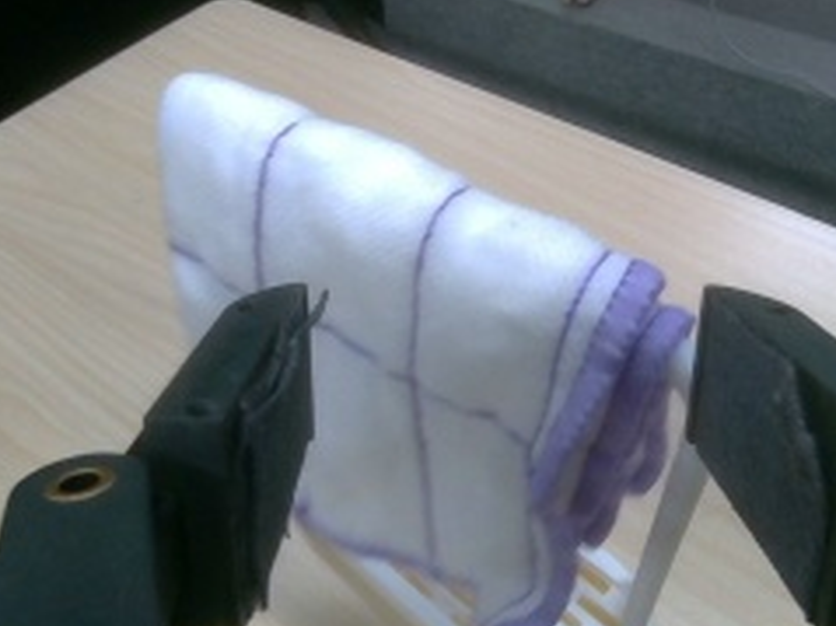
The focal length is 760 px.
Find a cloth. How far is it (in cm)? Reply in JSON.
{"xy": [498, 330], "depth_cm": 15.1}
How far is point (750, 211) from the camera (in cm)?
41.7
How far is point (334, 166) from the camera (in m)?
0.167
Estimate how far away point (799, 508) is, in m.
0.077
